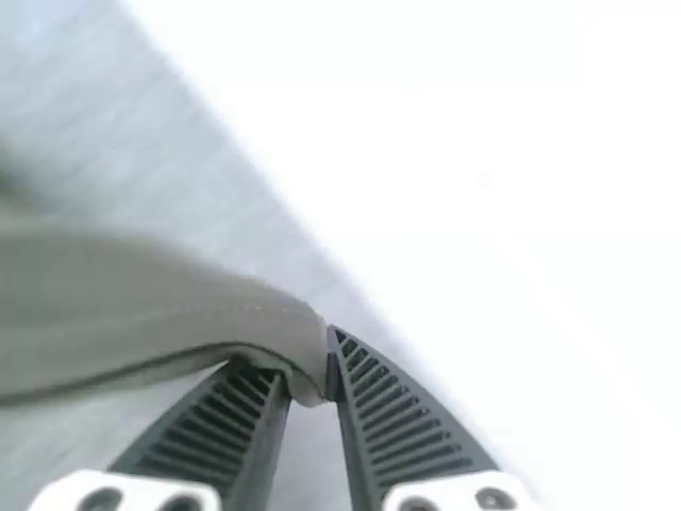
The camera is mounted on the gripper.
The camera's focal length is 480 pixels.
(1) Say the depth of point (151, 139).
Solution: ~19.2 inches
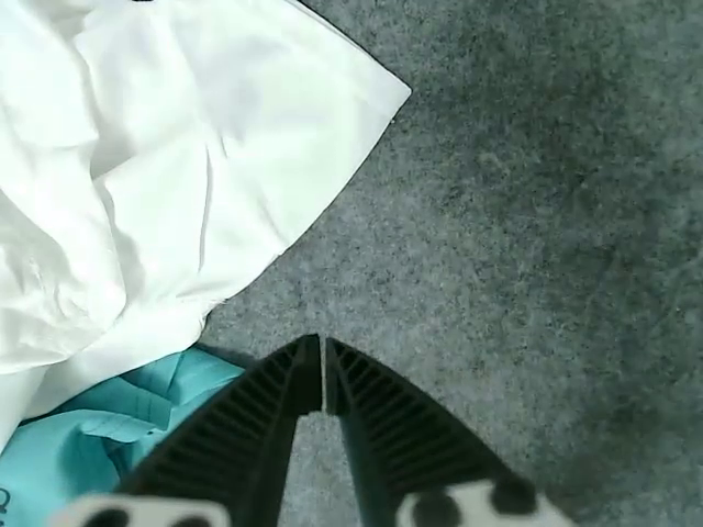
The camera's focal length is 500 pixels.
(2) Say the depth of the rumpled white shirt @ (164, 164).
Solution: ~8.9 inches
